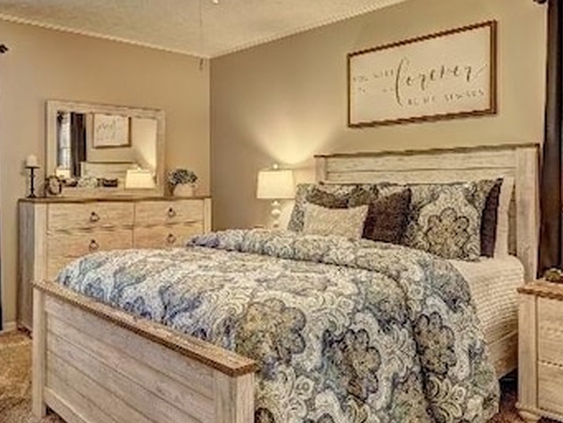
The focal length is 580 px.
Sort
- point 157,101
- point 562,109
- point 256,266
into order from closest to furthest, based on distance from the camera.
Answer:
point 256,266, point 562,109, point 157,101

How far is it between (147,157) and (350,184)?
209cm

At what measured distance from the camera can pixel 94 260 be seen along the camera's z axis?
9.10 ft

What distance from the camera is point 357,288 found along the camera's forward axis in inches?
84.2

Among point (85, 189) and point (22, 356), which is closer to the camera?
point (22, 356)

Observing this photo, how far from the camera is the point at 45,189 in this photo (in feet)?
15.1

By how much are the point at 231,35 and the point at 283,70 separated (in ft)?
1.79

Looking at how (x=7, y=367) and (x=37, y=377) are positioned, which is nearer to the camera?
(x=37, y=377)

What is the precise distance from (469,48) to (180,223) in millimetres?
2744

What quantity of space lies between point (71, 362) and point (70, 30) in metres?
3.07

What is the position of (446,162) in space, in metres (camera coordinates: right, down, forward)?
(1.04, -0.31, 3.66)

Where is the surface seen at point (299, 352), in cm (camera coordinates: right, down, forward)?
(5, 43, 180)

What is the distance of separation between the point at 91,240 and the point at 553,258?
319 cm

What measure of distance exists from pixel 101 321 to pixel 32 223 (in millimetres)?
2166

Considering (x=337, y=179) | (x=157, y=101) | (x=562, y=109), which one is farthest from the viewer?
(x=157, y=101)

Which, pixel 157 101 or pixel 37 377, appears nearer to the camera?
pixel 37 377

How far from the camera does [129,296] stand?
2355mm

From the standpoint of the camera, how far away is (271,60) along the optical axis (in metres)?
4.96

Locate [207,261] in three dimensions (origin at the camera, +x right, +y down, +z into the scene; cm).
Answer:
(-34, 22, 261)

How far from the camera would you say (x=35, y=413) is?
2832 mm

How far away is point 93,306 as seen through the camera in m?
2.43

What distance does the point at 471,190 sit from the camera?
3210 millimetres

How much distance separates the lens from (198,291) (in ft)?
6.82
